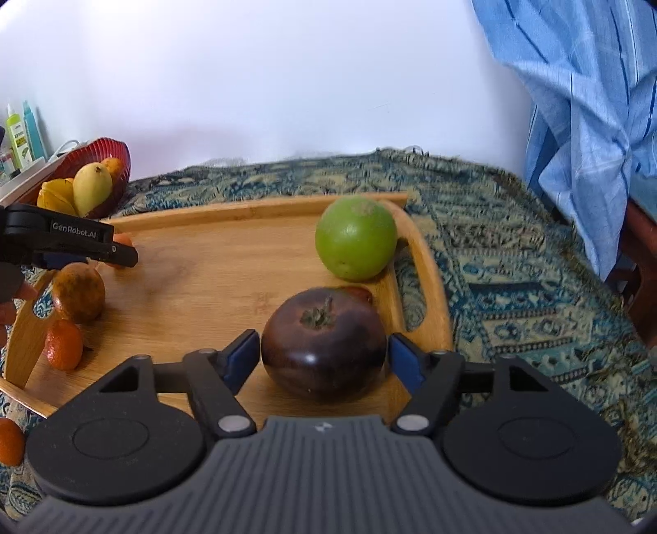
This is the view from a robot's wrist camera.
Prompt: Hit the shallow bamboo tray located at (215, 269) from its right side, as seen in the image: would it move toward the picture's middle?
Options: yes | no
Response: no

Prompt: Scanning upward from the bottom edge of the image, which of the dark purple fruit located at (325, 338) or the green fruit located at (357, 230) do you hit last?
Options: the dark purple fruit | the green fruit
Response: the green fruit

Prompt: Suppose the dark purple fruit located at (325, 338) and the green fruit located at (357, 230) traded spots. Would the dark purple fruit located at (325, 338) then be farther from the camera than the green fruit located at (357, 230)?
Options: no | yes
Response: yes

